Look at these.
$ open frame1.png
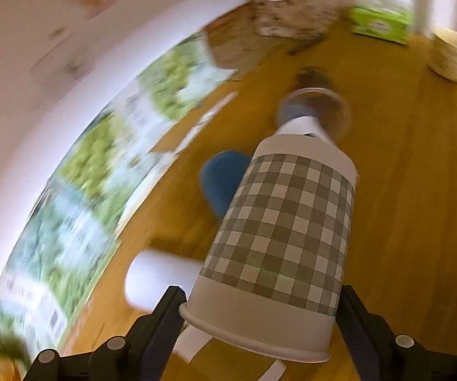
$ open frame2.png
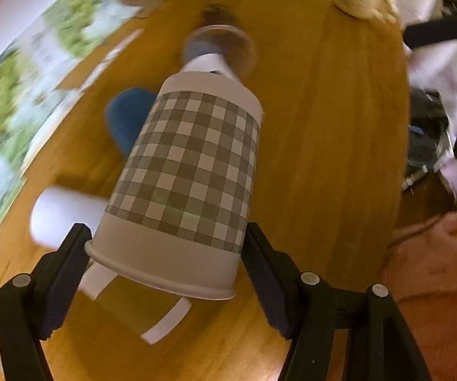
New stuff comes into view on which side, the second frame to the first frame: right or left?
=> Left.
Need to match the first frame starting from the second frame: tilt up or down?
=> Up.
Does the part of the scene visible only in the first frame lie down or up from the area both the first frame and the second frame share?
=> Up.
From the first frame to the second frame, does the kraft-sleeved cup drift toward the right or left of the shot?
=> Left.
